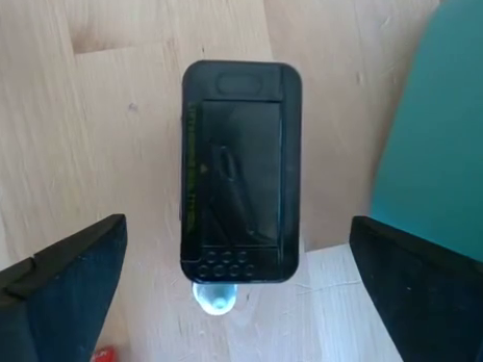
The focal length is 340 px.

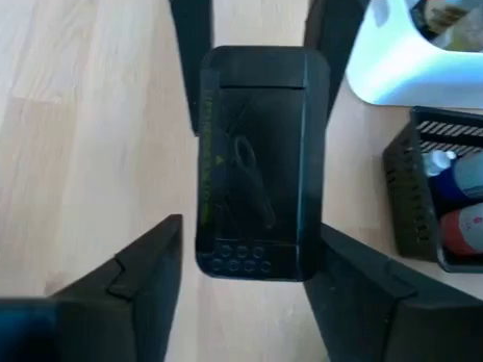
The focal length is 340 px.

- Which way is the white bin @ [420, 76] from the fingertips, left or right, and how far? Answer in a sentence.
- Centering the tool tip on the white bin @ [420, 76] calls for a sideways translation of 5.8 inches to the right.
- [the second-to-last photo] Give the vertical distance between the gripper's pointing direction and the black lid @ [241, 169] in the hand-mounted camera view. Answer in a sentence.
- Looking through the wrist camera, the vertical separation between the gripper's forward line and the black lid @ [241, 169] is 1.1 inches up.
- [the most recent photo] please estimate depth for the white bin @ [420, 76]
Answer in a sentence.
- The distance from the camera to the white bin @ [420, 76] comes out to 9.9 inches.
